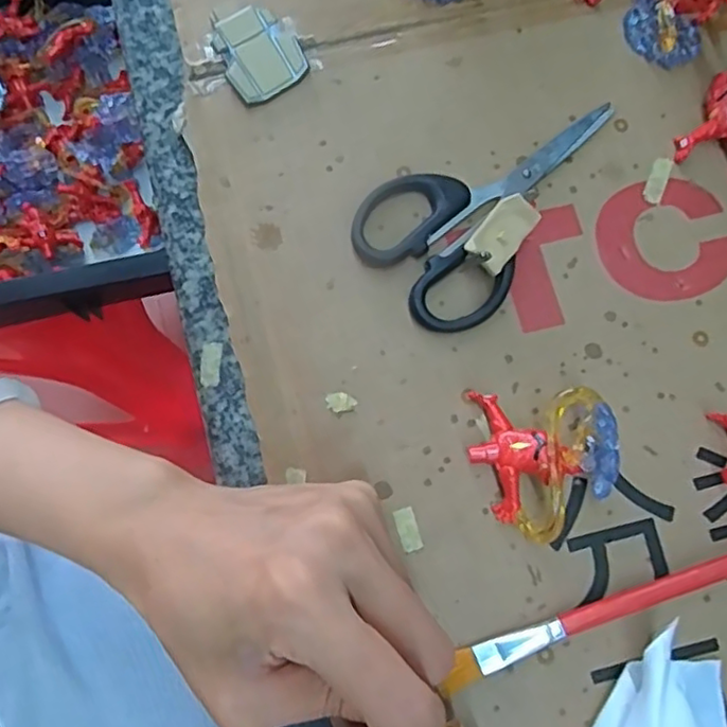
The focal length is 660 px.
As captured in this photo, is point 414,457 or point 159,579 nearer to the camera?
point 159,579

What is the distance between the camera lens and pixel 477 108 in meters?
0.286

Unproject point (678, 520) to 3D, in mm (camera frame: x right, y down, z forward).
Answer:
(121, 61, 258)

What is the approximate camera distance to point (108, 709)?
12.19 inches

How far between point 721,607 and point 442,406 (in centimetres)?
12.7

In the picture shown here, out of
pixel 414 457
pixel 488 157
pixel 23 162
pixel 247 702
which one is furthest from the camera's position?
pixel 23 162

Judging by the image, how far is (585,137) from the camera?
0.288 meters

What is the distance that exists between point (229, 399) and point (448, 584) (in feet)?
0.368

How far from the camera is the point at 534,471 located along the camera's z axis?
0.242 meters

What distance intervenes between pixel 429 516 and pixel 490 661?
55 millimetres

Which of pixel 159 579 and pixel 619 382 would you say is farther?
pixel 619 382

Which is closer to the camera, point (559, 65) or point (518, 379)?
point (518, 379)

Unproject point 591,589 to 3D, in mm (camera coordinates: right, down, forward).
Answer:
(85, 85, 250)

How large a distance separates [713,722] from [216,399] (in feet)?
0.722

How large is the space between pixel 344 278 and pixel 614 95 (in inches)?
5.76

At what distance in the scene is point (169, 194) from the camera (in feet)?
0.940

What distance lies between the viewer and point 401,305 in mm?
269

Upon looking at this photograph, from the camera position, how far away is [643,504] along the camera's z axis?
25.9 centimetres

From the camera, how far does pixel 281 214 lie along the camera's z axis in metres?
0.275

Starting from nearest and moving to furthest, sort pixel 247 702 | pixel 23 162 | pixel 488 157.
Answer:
1. pixel 247 702
2. pixel 488 157
3. pixel 23 162

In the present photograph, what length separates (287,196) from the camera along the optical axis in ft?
0.904

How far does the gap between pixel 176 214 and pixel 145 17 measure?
0.334 feet

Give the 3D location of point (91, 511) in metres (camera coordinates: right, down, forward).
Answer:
(-0.094, 0.051, 0.225)
